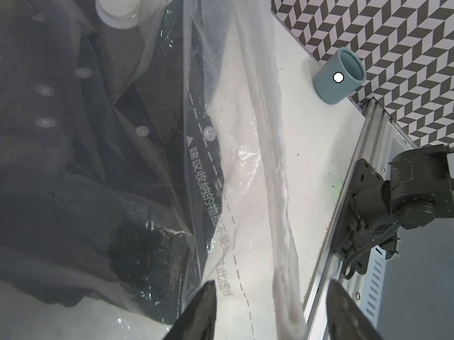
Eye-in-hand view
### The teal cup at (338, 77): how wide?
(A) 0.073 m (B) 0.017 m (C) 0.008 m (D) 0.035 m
(A) 0.073 m

